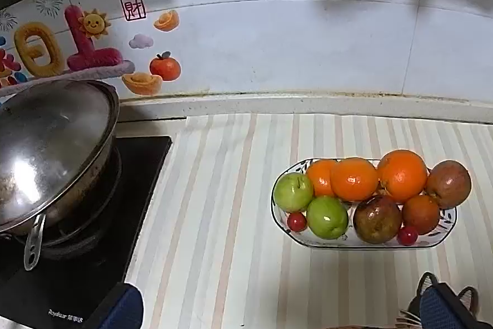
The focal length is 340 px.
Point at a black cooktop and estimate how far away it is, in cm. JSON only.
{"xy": [50, 299], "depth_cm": 41.9}
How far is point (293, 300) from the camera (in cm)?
42.2
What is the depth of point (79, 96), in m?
0.46
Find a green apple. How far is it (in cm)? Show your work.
Position in the image: (294, 191)
Edges: (273, 192), (313, 192)
Size in pixels = 313 − 273 = 40 px
True size ≈ 5.4 cm
Depth = focal length × true size ÷ size in pixels = 340 × 5.4 ÷ 40 = 45.9 cm
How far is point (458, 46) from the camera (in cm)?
50.4
